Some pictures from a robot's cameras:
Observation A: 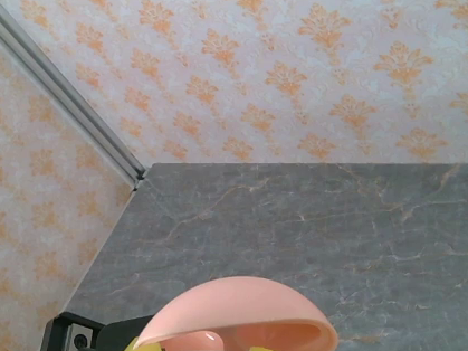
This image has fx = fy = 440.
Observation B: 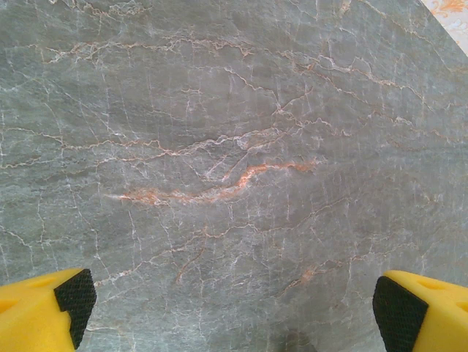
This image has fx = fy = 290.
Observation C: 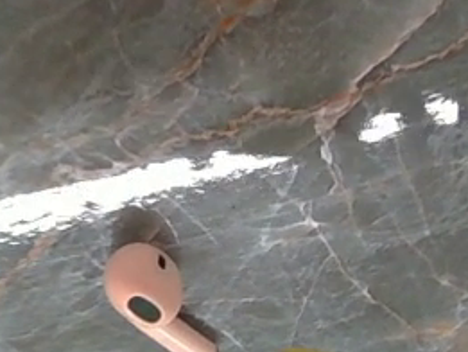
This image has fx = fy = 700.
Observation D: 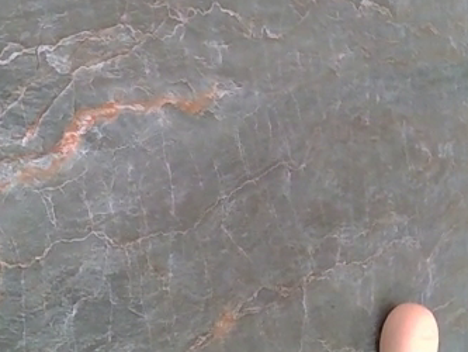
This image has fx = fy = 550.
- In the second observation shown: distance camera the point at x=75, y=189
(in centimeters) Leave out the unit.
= 16.5
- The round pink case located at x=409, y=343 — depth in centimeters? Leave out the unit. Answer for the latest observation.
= 34.4
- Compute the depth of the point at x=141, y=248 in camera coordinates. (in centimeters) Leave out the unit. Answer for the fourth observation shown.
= 21.7
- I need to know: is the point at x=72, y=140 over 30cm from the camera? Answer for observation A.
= Yes
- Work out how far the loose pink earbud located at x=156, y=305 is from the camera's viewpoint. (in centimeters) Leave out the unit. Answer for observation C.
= 12.4
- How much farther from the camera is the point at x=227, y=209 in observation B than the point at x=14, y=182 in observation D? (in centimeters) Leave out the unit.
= 3.9
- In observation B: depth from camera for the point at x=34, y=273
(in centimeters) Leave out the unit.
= 15.7
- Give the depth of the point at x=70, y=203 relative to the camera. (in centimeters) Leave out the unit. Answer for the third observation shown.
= 13.0
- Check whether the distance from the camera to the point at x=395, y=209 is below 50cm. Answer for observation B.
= Yes
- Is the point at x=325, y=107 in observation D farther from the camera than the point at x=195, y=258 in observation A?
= No
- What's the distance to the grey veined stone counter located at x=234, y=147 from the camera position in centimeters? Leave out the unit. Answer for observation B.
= 21.8
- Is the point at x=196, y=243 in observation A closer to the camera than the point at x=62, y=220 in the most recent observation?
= No
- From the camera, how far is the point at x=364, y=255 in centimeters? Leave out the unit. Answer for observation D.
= 34.4
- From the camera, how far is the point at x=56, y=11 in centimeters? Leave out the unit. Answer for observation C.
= 11.3
